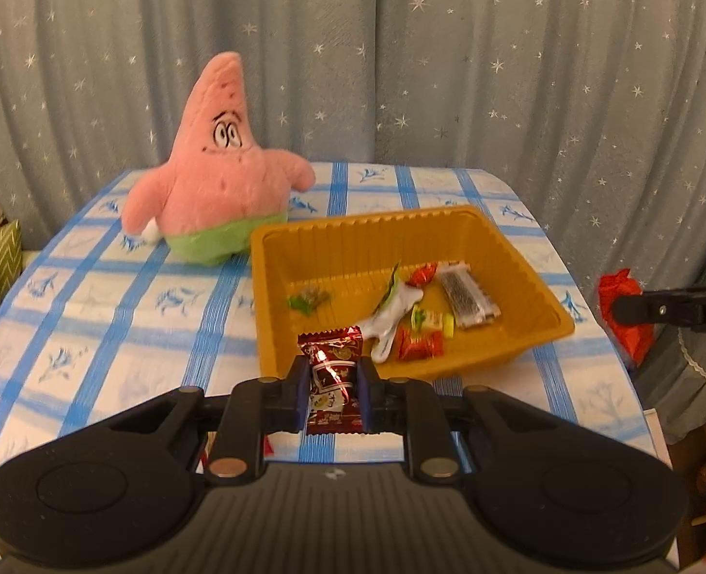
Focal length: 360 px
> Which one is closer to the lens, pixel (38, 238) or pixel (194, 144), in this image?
Pixel (194, 144).
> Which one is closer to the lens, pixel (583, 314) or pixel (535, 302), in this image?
Pixel (535, 302).
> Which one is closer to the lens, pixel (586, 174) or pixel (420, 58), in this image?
Pixel (420, 58).
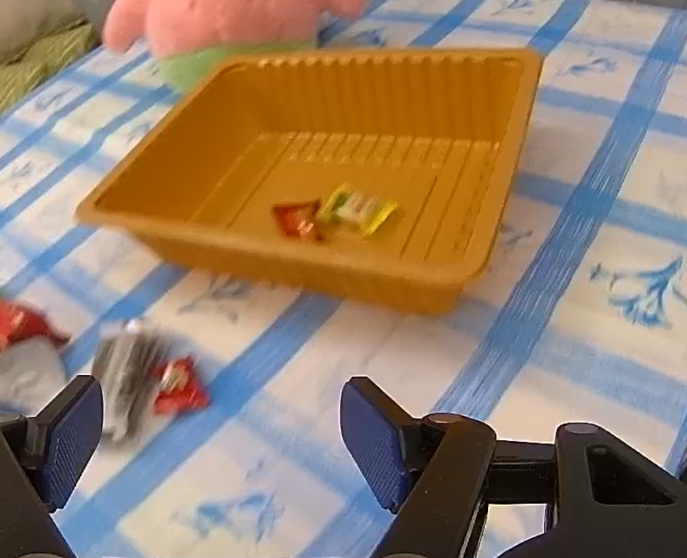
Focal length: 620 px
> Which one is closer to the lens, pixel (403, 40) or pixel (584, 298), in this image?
Pixel (584, 298).
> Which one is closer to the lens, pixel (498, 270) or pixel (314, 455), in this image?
Pixel (314, 455).
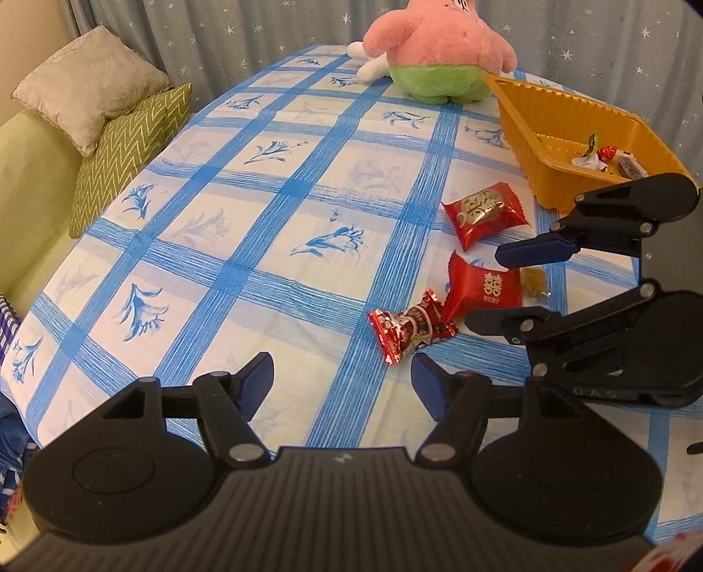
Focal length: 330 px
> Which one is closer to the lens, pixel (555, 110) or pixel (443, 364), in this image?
Pixel (443, 364).
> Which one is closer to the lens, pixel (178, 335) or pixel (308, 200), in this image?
Pixel (178, 335).
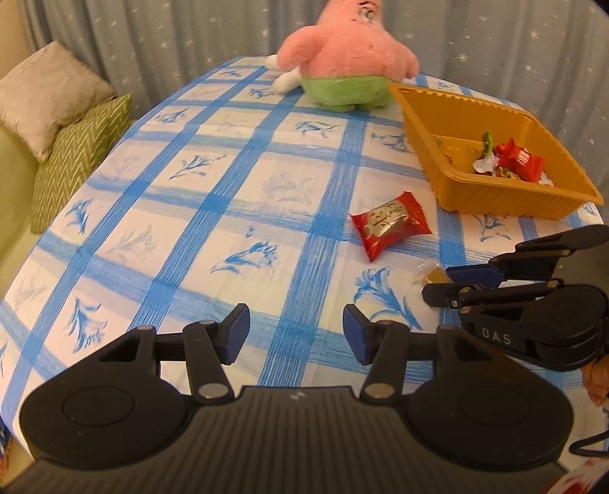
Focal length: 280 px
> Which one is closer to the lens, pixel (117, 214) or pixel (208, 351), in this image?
Pixel (208, 351).
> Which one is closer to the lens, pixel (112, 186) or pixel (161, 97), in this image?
Pixel (112, 186).
